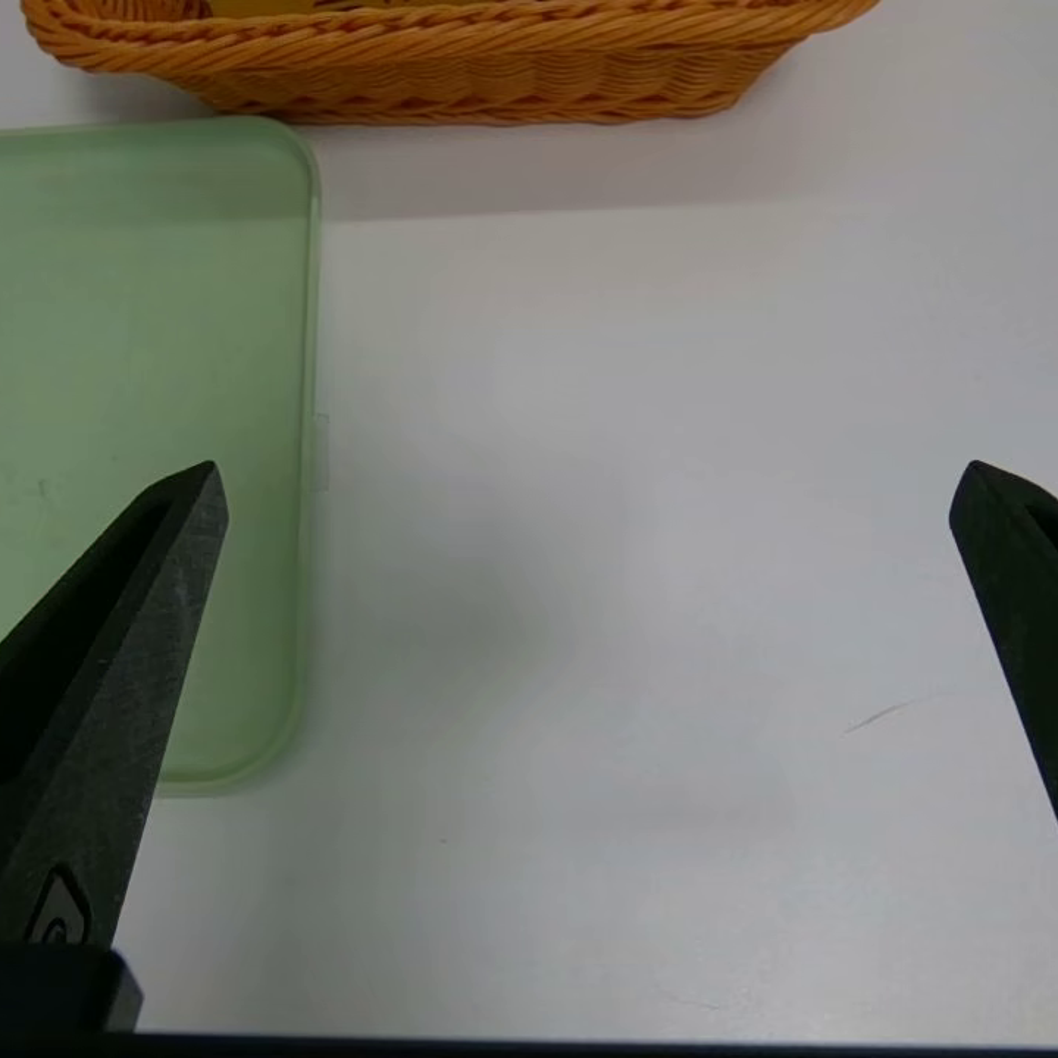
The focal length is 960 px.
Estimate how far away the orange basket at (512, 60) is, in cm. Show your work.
Physical size ≈ 24.8 cm
Opposite edges: (63, 62), (772, 62)
Size in the image = 772 - 63 = 709 px
Depth = focal length · physical size / size in the image = 960 · 24.8 / 709 = 33.6 cm
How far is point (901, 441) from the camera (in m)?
0.354
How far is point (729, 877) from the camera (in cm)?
31.8
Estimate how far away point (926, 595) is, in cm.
33.9
